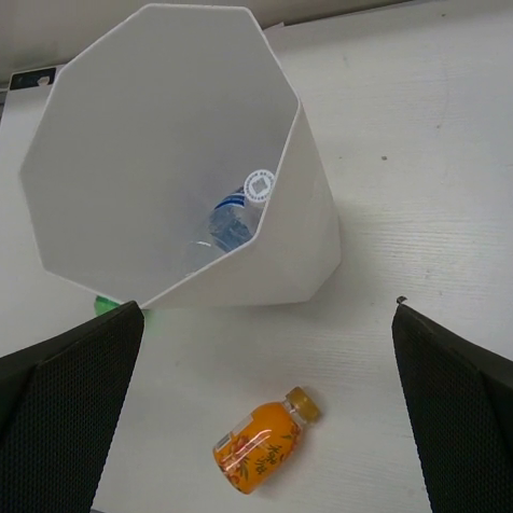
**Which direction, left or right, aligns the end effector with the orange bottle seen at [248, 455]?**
left

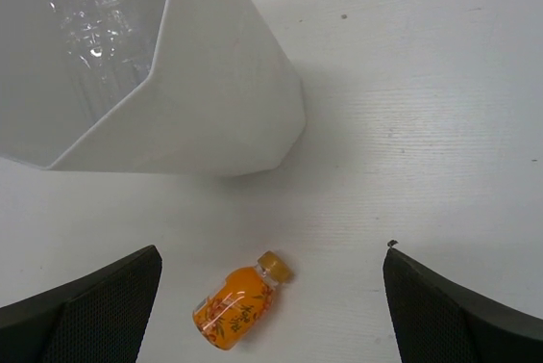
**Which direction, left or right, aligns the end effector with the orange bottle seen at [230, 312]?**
left

